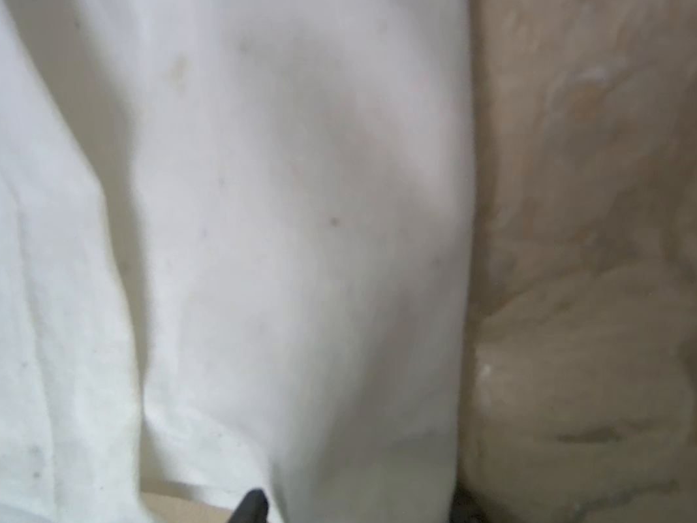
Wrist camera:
<question>Find the depth of pixel (504,38). In cm, please. Leave out the unit.</question>
<answer>7.0</answer>
<question>Of pixel (560,217) and pixel (84,206), is the latter farther from the camera? Yes or no?</question>
<answer>yes</answer>
<question>how far pixel (84,206) from pixel (662,255)
In cm, please. Leave out the unit.</question>
<answer>10.9</answer>
<question>Range to pixel (299,23)? In cm, please. Leave out the unit.</question>
<answer>7.1</answer>
<question>How far does the camera sit from pixel (662,255)? In cm, please. Leave out the unit.</question>
<answer>6.6</answer>
<question>Work out how far pixel (147,2) is from the camera's viewpoint. In cm, please. Leave out the unit.</question>
<answer>8.0</answer>
